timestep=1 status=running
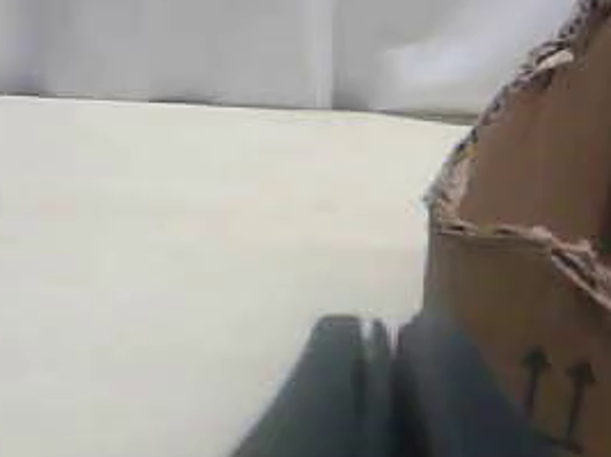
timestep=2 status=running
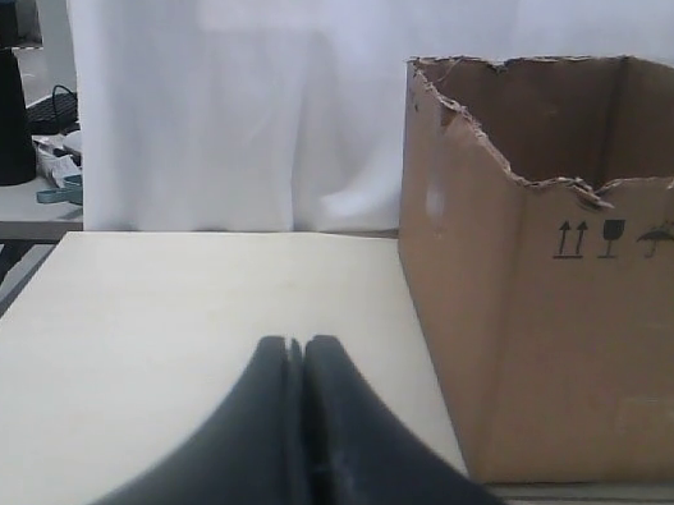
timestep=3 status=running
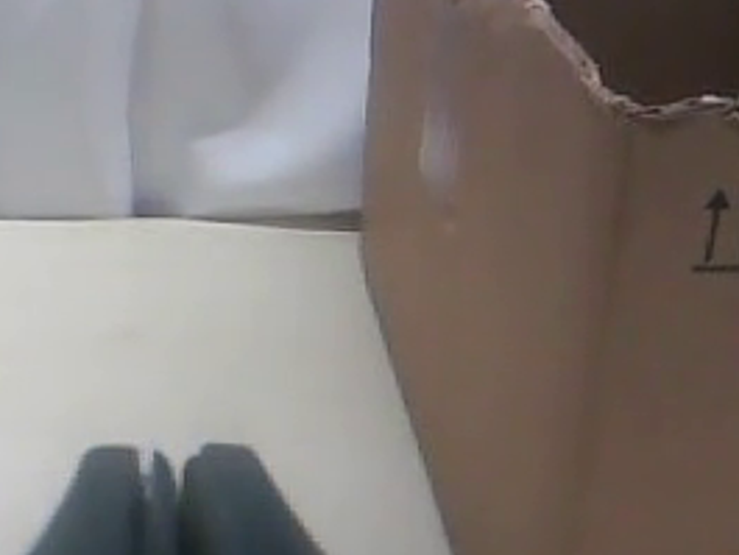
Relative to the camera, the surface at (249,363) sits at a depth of 586 mm.
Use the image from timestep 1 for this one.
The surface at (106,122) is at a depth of 699 mm.
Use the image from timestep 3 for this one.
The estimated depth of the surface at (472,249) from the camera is 439 mm.
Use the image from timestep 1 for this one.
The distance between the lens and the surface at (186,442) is 451 mm.
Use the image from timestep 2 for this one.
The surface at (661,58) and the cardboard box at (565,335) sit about 444 mm from each other.
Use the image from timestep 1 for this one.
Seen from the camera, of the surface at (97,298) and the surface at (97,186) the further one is the surface at (97,186).
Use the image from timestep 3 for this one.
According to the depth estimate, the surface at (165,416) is 546 mm from the camera.
